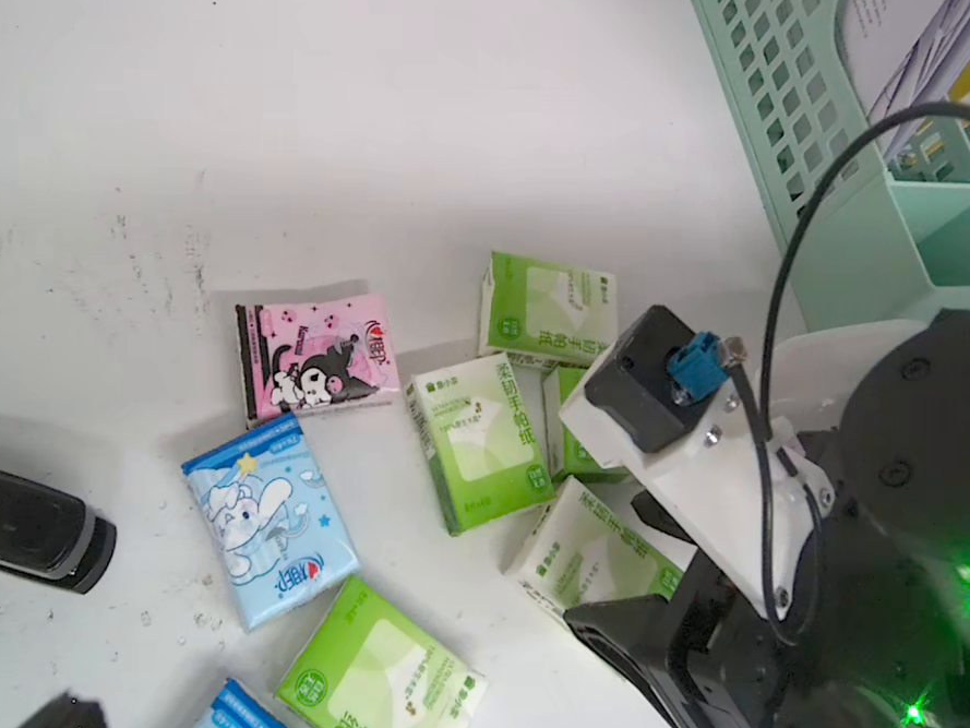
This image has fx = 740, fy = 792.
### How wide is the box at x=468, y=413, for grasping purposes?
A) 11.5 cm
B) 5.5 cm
B

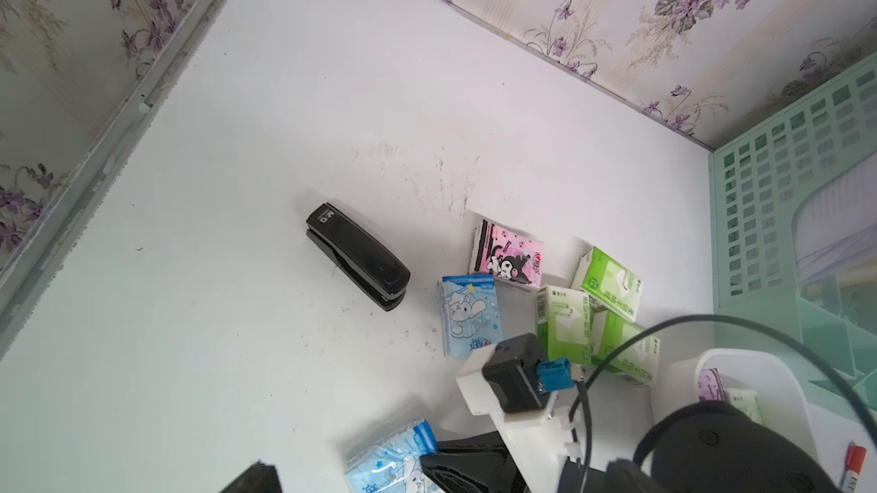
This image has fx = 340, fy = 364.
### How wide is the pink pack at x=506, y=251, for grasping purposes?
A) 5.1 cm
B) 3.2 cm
A

